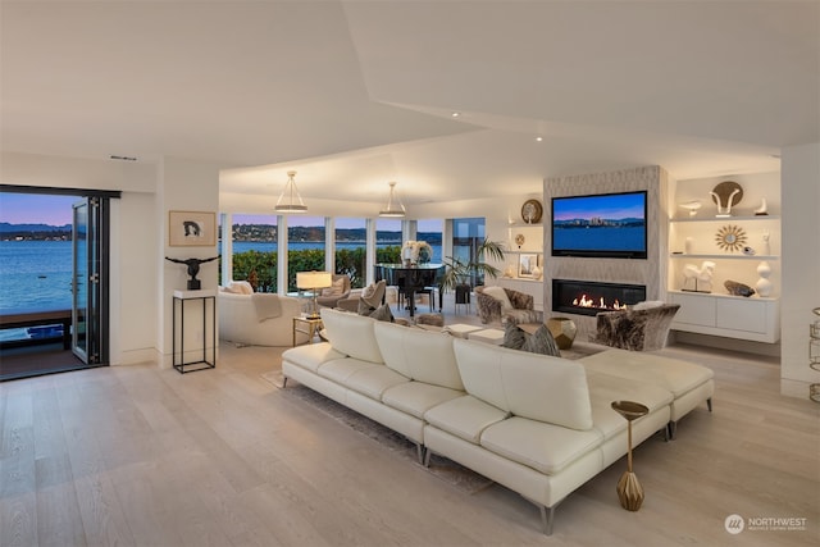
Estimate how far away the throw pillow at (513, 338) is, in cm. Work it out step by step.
Endpoints: (516, 324), (511, 349)
Actual size: about 19.1 cm
Size in pixels = sqrt((516 - 511)^2 + (349 - 324)^2) = 25 px
Focal length: about 440 px
Depth = focal length * actual size / size in pixels = 440 * 19.1 / 25 = 336.2 cm
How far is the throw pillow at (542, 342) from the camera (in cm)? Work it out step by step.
Endpoints: (523, 349), (559, 349)
Actual size: about 25.6 cm
Size in pixels = 559 - 523 = 36 px
Depth = focal length * actual size / size in pixels = 440 * 25.6 / 36 = 312.9 cm
